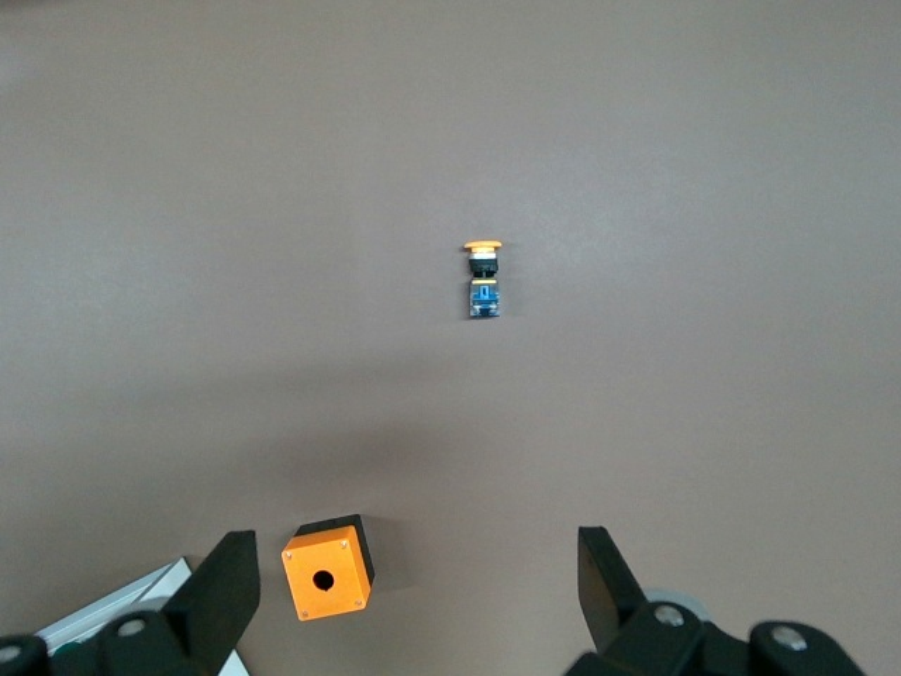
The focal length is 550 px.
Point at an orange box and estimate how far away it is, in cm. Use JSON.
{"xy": [327, 559], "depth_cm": 55.5}
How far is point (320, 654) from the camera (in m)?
0.63
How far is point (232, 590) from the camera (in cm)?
13.2
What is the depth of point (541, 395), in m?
0.59
